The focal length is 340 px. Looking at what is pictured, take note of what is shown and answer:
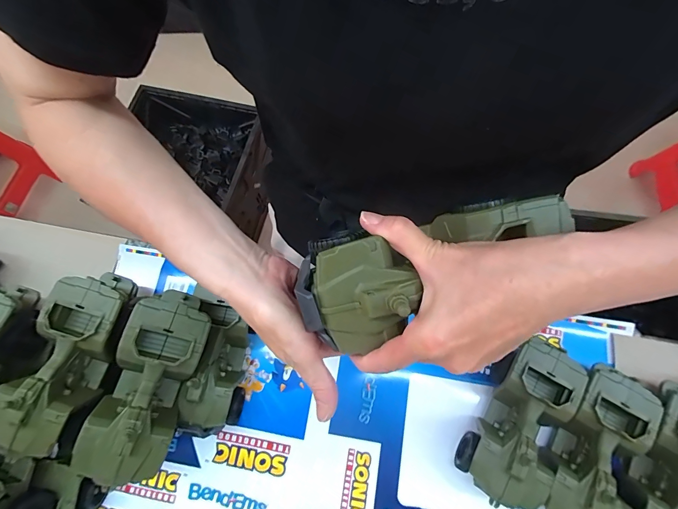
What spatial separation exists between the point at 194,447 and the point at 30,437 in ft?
0.566

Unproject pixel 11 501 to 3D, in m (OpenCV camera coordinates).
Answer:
(-0.322, 0.242, 0.336)

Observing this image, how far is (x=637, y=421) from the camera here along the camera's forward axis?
383mm

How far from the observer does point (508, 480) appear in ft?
1.188

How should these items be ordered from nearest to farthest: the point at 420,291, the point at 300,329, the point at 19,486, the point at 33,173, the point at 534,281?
the point at 534,281 < the point at 420,291 < the point at 300,329 < the point at 19,486 < the point at 33,173

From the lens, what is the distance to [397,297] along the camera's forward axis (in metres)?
0.203

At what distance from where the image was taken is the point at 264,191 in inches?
47.31

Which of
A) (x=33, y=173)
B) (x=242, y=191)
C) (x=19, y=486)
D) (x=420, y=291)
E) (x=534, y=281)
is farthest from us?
(x=33, y=173)

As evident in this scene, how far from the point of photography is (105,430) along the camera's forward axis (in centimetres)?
32.3

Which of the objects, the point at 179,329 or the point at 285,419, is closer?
the point at 179,329

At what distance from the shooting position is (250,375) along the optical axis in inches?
18.29

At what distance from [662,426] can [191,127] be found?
1.358m

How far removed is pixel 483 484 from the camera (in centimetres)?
36.8

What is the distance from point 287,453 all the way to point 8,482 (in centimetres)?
28.1

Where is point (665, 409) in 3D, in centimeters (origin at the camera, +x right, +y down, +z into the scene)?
(36.3, 17.2, 38.0)

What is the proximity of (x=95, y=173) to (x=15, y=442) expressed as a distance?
0.927 feet

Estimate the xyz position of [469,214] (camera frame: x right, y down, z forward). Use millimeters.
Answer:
(86, -26, 227)

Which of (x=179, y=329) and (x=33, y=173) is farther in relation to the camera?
(x=33, y=173)

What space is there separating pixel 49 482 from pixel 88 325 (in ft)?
0.568

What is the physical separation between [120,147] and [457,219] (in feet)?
0.795

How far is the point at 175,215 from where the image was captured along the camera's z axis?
0.245 m

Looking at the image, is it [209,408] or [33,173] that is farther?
[33,173]

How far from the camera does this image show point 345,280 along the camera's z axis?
0.722 ft
